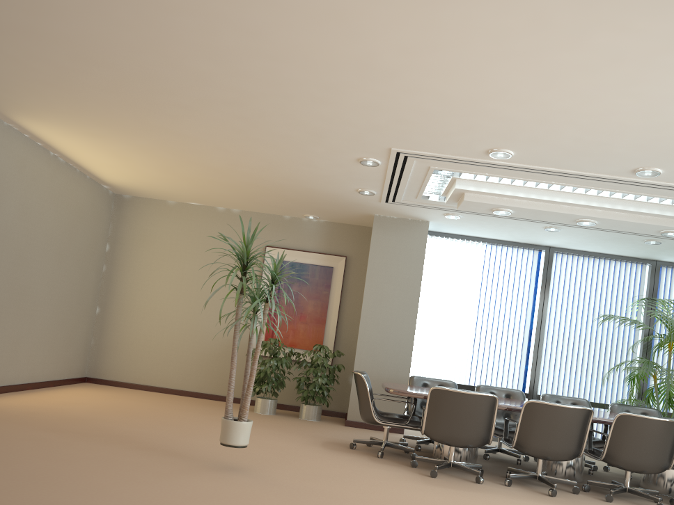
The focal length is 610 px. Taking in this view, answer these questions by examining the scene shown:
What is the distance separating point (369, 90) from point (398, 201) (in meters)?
3.22

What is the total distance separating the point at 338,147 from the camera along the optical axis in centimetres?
617

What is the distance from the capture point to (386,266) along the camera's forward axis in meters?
8.77

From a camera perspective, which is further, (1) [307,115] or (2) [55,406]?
(2) [55,406]

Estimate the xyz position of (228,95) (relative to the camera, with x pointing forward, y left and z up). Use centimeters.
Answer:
(526, 90, 130)

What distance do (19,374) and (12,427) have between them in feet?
8.30

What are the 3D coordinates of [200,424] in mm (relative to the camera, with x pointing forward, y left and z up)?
(6867, 1565, -1965)

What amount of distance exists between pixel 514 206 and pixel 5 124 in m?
5.64

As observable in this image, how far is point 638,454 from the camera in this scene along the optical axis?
5479 millimetres

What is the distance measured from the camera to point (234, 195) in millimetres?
8952

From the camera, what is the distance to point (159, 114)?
596cm

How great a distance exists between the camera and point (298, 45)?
13.9ft

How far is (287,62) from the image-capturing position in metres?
4.50

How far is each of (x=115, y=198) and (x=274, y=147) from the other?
180 inches

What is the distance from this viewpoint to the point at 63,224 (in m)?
8.38

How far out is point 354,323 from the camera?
9579 mm

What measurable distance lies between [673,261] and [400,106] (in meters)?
6.36

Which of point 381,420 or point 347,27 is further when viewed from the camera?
point 381,420

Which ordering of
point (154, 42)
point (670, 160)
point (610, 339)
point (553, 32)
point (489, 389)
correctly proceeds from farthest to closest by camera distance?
1. point (610, 339)
2. point (489, 389)
3. point (670, 160)
4. point (154, 42)
5. point (553, 32)

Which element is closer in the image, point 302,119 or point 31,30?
point 31,30

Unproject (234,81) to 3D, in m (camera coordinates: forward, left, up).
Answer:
(4.96, 0.80, 1.33)

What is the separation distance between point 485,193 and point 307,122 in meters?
2.20

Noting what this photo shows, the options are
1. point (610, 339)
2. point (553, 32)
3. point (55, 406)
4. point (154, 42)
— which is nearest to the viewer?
point (553, 32)
